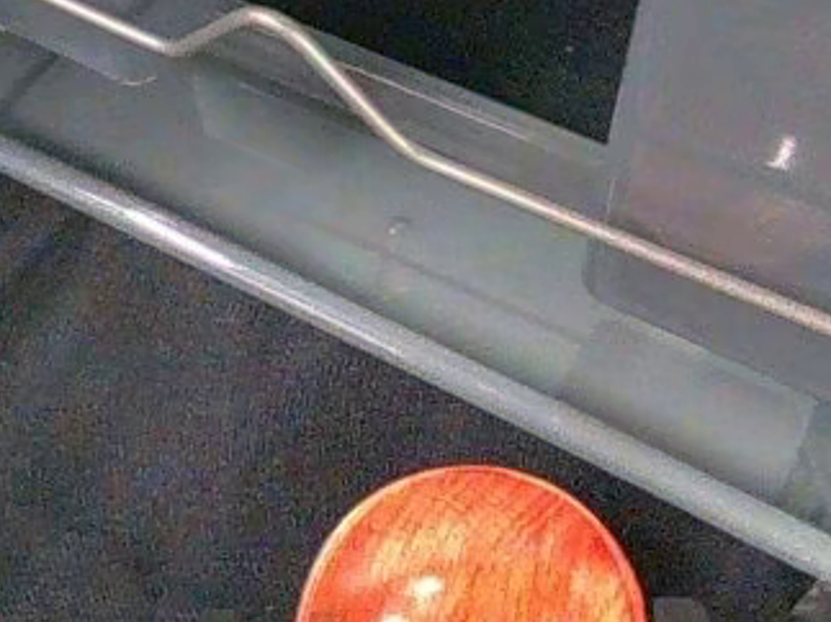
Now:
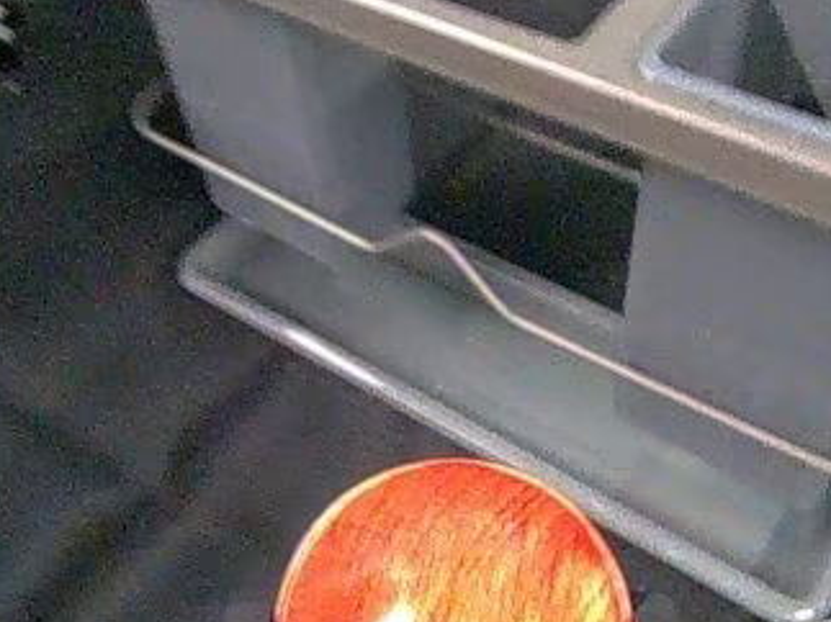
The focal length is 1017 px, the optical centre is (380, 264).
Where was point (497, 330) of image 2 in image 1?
[398, 174]
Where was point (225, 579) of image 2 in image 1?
[12, 570]
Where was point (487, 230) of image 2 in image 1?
[369, 22]
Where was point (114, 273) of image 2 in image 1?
out of view
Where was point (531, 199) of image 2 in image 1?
out of view
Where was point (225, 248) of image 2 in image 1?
out of view
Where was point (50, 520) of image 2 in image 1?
out of view
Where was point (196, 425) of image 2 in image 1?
out of view
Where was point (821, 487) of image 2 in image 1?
out of view
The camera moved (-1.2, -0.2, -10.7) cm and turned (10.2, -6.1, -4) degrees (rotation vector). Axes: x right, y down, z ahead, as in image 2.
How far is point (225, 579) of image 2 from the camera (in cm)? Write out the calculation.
Match in image 1: (12, 570)
Lens distortion: small
With the camera's turn undone = (12, 570) rotated by (-10.2, 6.1, 4) degrees = (82, 742)
Disparity in y = 742 - 579 = 163 px
Pixels from centre = 742 - 264 = 478 px
Depth = (focal length × move down - pixels from centre × move ahead) / disparity = (1017 × (-0.2) - 478 × (-10.7)) / 163 = (-203.4 - (-5114.6)) / 163 = 4911.2 / 163 = 30.1 cm
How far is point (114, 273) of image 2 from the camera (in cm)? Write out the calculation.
Match in image 1: out of view, so can't triangulate
Depth ≈ 37.9 cm
